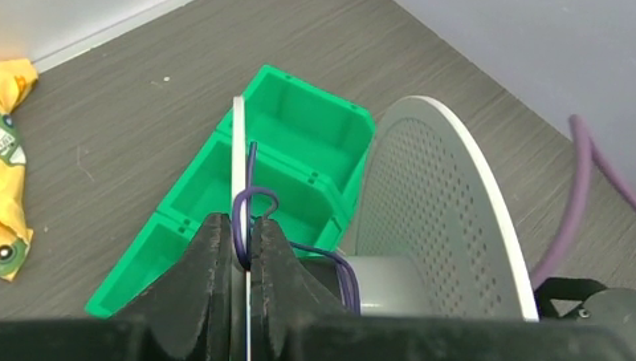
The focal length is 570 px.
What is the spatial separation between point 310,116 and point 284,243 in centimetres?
61.4

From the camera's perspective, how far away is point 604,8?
74.1 cm

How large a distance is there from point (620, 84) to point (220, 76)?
1.710ft

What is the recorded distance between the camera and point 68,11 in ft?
2.40

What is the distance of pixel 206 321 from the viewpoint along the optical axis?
79 millimetres

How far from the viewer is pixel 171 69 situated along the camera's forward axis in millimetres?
774

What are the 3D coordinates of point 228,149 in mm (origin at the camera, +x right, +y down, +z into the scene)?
(-103, -36, 645)

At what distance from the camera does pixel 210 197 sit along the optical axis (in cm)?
67.9

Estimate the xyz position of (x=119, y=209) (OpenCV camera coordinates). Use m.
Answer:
(-0.233, 0.034, 0.651)

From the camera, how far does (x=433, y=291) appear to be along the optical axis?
0.602ft

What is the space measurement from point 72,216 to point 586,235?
2.060 feet

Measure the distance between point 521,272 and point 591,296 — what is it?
20.6 cm

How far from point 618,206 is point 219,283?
80.8 cm

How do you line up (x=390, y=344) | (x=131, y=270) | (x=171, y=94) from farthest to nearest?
(x=171, y=94)
(x=131, y=270)
(x=390, y=344)

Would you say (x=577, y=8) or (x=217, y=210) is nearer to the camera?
(x=217, y=210)

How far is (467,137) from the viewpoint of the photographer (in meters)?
0.17

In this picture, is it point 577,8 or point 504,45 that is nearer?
point 577,8

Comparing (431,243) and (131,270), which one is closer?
(431,243)

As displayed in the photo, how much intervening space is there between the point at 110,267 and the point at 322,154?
0.30 meters

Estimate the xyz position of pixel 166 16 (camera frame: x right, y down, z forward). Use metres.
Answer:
(-0.227, -0.245, 0.827)

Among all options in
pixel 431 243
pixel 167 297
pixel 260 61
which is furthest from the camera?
pixel 260 61

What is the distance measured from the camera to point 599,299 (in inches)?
12.29

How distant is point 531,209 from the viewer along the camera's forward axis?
0.77 m
